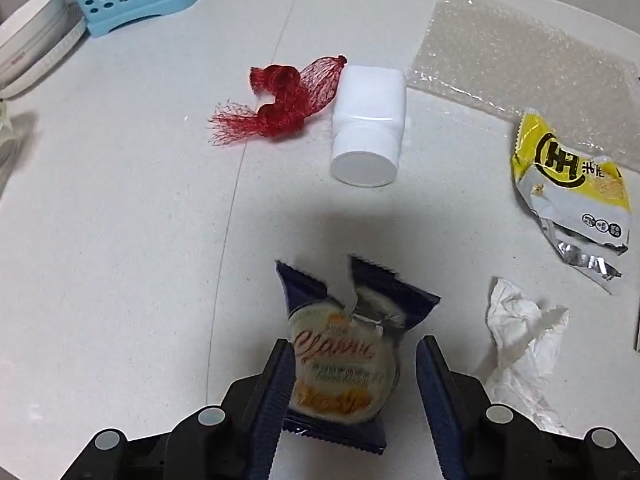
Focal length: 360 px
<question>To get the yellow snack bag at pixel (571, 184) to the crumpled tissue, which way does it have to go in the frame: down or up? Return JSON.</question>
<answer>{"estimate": "down"}</answer>
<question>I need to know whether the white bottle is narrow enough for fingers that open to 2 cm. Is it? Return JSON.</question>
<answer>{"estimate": false}</answer>
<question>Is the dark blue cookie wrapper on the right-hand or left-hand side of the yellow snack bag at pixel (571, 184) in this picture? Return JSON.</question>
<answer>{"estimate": "left"}</answer>
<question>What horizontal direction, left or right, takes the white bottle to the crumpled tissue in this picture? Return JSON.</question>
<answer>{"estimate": "right"}</answer>
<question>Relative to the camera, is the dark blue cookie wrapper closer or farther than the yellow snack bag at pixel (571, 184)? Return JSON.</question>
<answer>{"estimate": "closer"}</answer>
